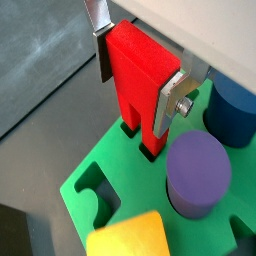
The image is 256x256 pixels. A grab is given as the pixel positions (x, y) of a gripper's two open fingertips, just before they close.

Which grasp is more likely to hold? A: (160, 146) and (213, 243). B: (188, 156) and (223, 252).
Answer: A

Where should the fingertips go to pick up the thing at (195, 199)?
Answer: [[158, 163], [235, 200]]

